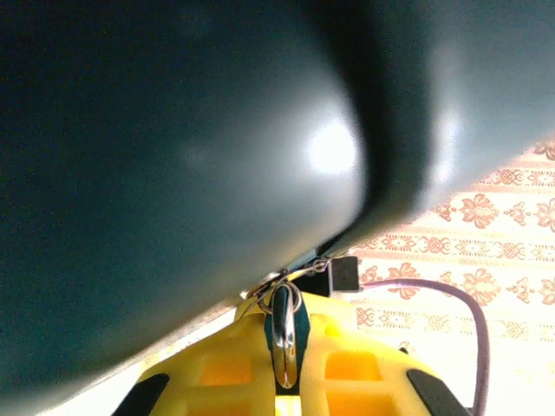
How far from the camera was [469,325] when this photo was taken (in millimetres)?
604

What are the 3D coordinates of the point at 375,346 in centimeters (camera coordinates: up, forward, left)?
(-3.0, 7.3, -2.1)

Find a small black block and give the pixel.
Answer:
(344, 273)

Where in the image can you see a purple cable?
[481,329]

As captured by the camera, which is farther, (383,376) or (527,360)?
(527,360)

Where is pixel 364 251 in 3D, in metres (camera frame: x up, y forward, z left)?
(-0.082, 0.644, -0.160)

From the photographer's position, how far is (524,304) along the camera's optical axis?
23.68 inches

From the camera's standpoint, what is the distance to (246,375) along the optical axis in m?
0.064

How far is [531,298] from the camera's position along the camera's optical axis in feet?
1.976

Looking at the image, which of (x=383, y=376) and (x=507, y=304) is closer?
(x=383, y=376)

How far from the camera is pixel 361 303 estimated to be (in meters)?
0.627

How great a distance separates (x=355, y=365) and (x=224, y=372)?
27mm

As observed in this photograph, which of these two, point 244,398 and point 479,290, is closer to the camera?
point 244,398

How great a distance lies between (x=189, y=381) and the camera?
0.201 feet

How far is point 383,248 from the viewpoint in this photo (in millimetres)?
642

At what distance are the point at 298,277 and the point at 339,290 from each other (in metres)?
0.026

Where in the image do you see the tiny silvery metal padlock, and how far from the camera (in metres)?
(284,347), 0.072 metres

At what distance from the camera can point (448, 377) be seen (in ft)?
1.939

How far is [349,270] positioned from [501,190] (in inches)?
22.72

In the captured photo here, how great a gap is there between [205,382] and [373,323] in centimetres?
61.2

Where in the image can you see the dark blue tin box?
(173,173)
